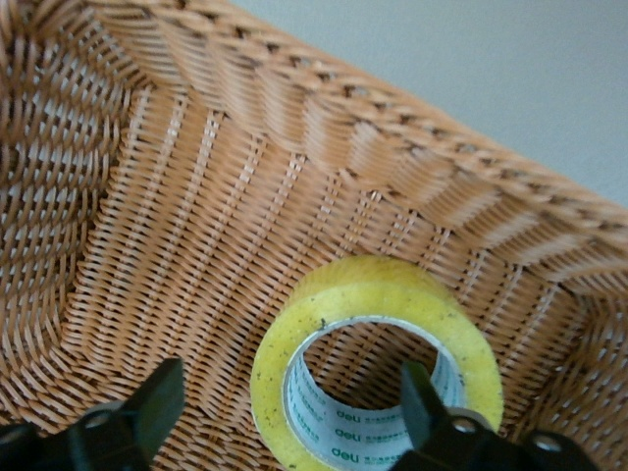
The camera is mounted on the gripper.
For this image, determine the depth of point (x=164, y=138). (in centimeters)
21
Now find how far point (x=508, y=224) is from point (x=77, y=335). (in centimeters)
25
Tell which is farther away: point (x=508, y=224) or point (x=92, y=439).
point (x=508, y=224)
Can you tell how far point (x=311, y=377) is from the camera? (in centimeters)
22
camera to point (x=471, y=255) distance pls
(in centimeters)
20
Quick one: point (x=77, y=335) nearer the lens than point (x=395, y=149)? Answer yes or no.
no
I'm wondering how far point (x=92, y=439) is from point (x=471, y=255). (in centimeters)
18
